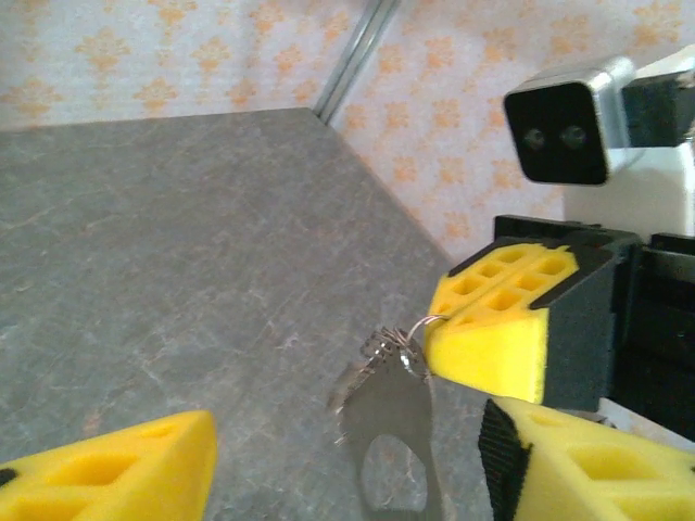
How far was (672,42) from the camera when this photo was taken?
0.500 m

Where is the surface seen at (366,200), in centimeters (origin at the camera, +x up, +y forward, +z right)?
(10.4, 72.2, 4.1)

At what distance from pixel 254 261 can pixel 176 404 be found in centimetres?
19.8

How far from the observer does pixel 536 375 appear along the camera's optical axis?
0.137 metres

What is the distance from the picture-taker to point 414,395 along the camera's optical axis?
15.4cm

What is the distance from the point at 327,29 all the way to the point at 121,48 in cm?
33.1

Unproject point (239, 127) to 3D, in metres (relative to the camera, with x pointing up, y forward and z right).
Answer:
(0.212, 0.673, -0.162)

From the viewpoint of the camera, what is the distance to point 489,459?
8.2 cm

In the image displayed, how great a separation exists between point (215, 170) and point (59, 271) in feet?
0.816

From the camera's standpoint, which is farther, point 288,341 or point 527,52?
point 527,52

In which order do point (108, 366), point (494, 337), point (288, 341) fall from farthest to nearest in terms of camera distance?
point (288, 341), point (108, 366), point (494, 337)

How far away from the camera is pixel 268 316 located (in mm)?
486

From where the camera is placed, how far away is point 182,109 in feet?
2.028

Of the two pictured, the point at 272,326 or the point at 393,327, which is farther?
the point at 393,327

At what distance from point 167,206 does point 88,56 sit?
0.183 meters

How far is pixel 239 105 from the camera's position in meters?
0.690

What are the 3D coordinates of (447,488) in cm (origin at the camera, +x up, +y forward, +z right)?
(-24.7, 46.1, 11.5)

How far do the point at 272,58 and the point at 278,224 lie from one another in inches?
10.76

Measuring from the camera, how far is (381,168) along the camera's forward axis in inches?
32.07

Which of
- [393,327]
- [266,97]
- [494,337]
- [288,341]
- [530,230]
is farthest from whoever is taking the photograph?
[266,97]

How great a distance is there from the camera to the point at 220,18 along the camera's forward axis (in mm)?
545

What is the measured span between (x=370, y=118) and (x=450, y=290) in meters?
0.689

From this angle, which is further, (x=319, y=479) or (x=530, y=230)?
(x=319, y=479)
